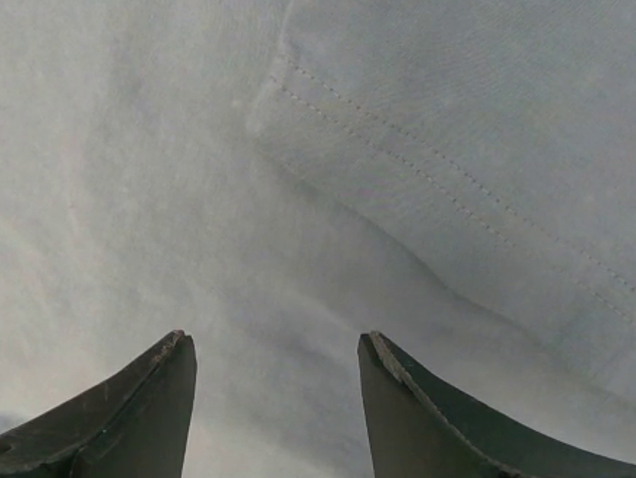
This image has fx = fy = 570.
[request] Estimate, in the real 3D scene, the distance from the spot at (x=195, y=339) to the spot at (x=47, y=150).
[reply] approx 81 mm
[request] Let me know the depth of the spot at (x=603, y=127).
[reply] The spot at (x=603, y=127) sits about 136 mm away.
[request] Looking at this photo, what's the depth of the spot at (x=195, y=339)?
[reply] Maybe 198 mm.
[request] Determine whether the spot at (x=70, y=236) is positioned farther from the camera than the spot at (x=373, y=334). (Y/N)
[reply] Y
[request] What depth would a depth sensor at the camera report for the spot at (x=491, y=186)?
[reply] Approximately 148 mm.
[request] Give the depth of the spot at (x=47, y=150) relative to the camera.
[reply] Around 187 mm.
